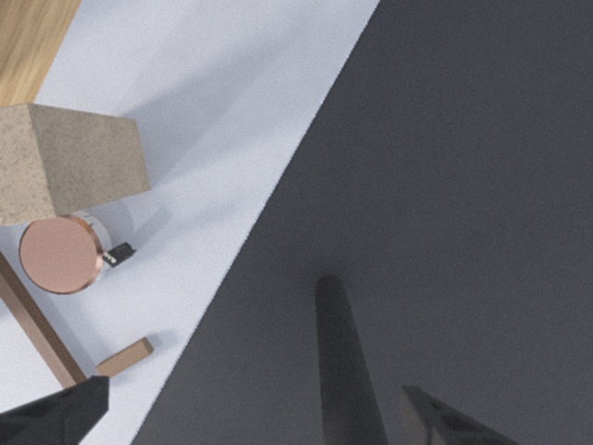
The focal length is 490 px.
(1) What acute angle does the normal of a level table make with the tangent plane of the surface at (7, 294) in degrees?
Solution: 89°
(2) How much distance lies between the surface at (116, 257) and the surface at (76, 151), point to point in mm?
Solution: 144 mm
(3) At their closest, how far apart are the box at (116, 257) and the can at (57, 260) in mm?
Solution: 8 mm
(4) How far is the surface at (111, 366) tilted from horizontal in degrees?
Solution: 1°
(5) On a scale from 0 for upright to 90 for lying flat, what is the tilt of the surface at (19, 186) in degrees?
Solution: 90°
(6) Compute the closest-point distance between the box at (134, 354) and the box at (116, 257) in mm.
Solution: 89 mm
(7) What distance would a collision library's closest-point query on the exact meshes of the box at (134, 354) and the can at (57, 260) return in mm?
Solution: 78 mm
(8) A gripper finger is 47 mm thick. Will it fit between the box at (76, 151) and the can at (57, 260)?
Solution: no
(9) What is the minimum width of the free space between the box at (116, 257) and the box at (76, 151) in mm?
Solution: 49 mm
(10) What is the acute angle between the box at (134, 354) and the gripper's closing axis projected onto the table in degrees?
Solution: 33°
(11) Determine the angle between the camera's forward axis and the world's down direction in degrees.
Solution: 9°
